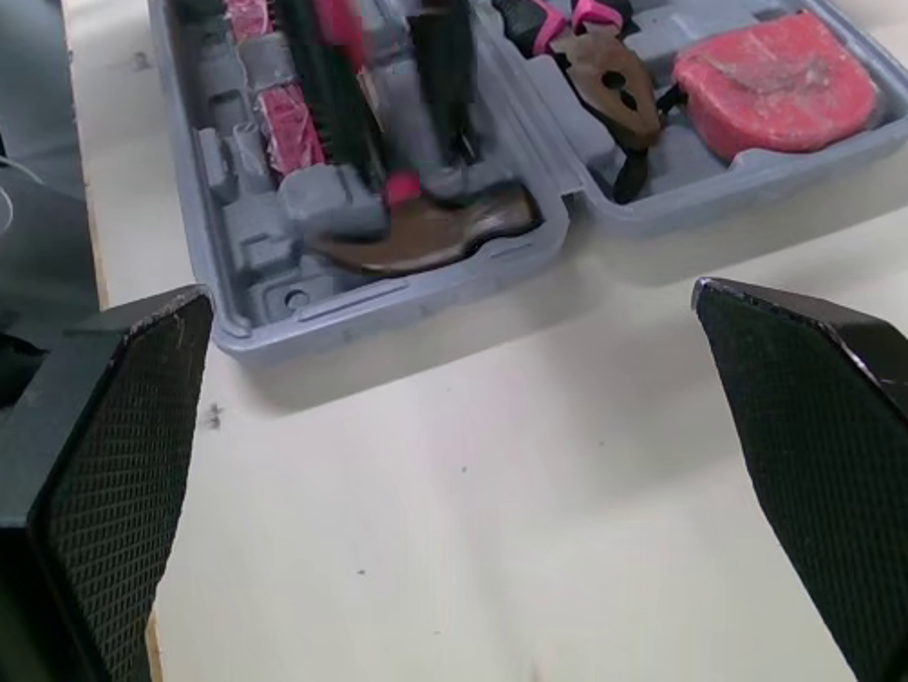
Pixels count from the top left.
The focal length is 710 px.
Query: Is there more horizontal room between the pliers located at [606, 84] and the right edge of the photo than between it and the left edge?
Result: no
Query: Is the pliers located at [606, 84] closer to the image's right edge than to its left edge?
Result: yes
